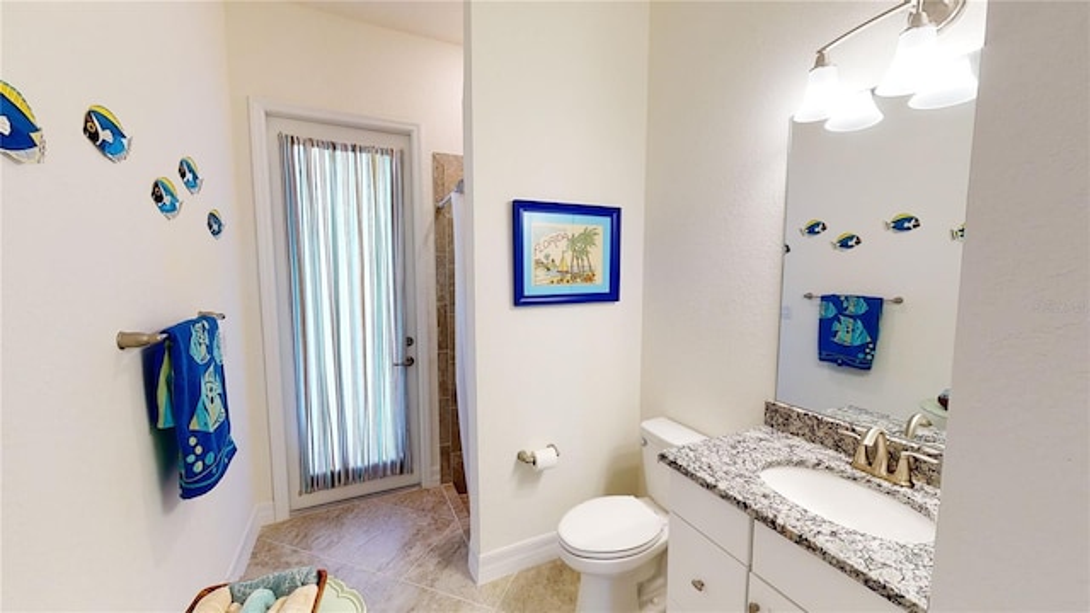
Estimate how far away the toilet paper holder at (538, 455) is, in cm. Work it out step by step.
Edge pixels: (517, 460), (558, 451)
Physical size ~ 19.6 cm
Apparent size = sqrt((558 - 517)**2 + (460 - 451)**2) = 42 px
Focal length ~ 430 px
Distance from the camera = focal length * physical size / apparent size = 430 * 19.6 / 42 = 200.7 cm
